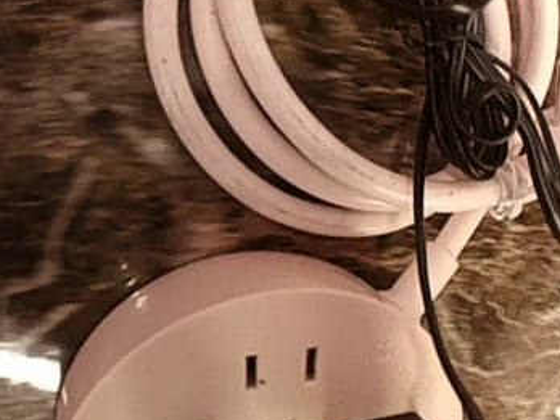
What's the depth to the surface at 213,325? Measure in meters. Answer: Around 0.103 m
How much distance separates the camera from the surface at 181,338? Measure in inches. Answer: Around 4.0 in
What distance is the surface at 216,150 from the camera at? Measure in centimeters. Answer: Around 12.1 cm
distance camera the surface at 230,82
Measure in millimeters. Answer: Around 115 mm
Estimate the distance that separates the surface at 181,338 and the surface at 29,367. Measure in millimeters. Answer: Around 47 mm
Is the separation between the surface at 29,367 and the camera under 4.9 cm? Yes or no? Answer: No
